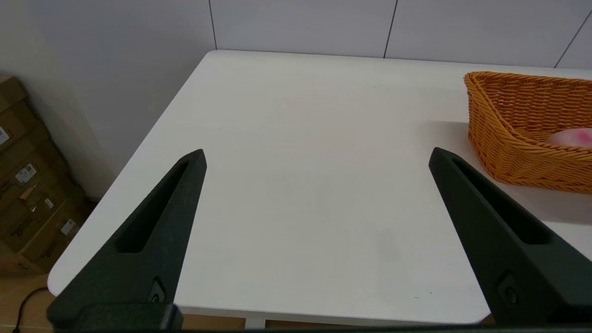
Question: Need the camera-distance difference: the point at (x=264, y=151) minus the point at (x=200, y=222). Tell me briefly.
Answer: By about 0.095 m.

